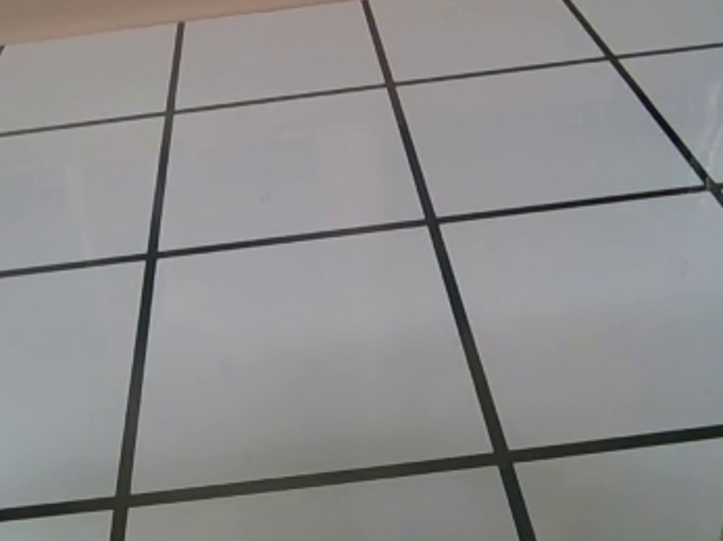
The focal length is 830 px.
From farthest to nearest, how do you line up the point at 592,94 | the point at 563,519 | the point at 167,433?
the point at 592,94
the point at 167,433
the point at 563,519

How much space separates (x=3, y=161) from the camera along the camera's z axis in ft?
1.123

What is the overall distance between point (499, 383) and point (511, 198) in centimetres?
8.7

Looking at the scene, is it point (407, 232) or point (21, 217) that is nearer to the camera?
point (407, 232)

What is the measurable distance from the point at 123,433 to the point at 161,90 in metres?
0.200

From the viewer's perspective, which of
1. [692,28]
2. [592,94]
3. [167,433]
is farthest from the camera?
[692,28]

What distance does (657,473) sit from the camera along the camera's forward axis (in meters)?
0.213

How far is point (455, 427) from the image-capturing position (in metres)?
0.227

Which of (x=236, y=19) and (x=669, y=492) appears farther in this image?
(x=236, y=19)

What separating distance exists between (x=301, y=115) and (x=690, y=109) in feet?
0.523

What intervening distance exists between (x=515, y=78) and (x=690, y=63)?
76 millimetres

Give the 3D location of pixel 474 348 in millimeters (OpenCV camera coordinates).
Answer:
(33, 23, 248)

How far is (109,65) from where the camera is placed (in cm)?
40.4

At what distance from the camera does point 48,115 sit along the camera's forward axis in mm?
369

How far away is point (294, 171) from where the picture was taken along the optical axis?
322mm

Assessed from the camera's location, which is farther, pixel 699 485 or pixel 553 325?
pixel 553 325

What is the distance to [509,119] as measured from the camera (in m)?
0.340

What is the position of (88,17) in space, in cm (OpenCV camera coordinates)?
(-15.9, -14.8, 46.2)

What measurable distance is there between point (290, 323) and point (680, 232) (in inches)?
5.25

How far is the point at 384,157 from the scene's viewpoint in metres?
0.325

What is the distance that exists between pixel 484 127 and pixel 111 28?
0.824ft

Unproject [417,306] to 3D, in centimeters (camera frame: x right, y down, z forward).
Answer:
(1.7, 1.1, 26.2)

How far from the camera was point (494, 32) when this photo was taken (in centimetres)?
40.1
